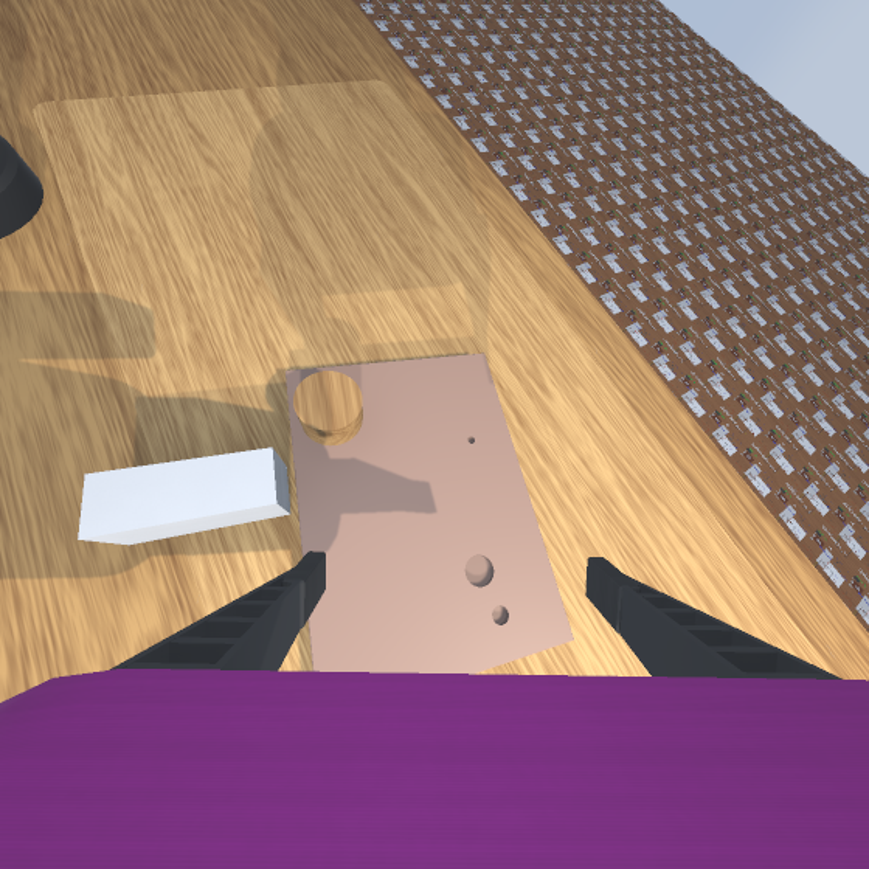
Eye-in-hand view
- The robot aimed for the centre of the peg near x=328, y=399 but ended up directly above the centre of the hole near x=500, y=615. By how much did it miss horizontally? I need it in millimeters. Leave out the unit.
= 136
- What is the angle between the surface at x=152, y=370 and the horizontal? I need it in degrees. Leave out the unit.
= 0
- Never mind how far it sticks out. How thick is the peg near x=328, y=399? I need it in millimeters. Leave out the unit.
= 33
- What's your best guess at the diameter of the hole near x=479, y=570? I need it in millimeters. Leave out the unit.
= 16
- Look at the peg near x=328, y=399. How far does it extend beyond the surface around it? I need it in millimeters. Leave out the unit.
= 22
